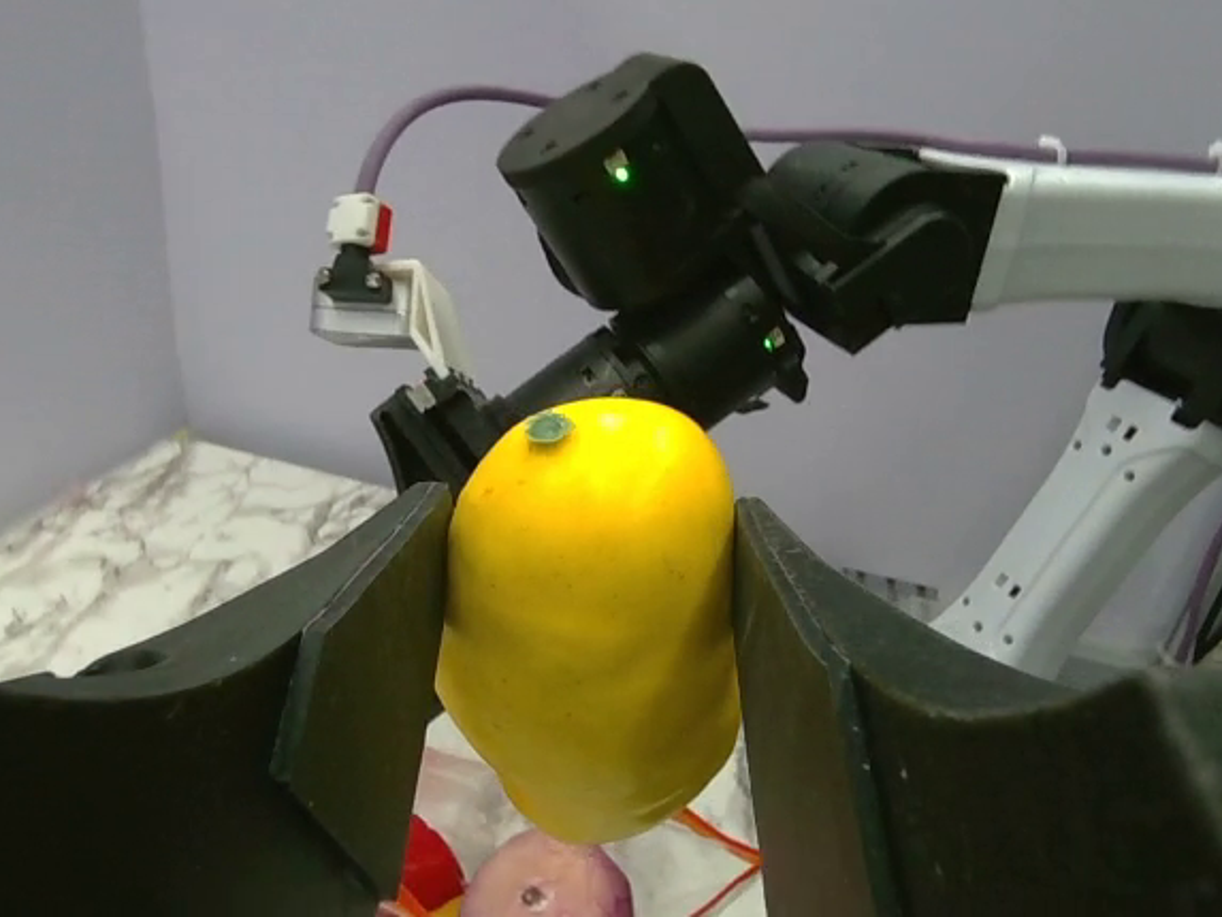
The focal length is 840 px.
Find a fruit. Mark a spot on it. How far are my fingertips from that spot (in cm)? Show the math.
Where the fingertips would meet: pixel (584, 520), depth ≈ 14.9 cm
Fruit: pixel (587, 670), depth ≈ 12.7 cm
Ahead = object depth − fingertip depth = 12.7 − 14.9 = -2.2 cm
Right of the fingertips ≈ 0.1 cm
Down from the fingertips ≈ 2.0 cm
Straight-line distance = √(ahead² + right² + down²) = √((-2.2)² + 0.1² + 2.0²) = 3.0 cm
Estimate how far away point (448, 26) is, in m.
0.719
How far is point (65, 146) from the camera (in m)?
0.720
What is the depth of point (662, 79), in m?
0.255
